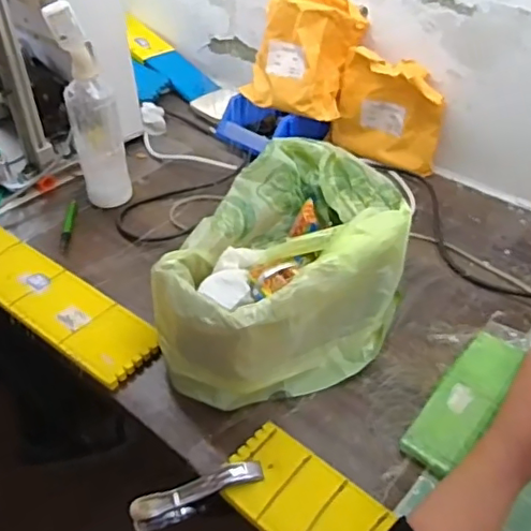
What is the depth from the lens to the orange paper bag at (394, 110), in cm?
91.9
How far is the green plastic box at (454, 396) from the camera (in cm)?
60.6
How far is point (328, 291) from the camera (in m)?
0.60
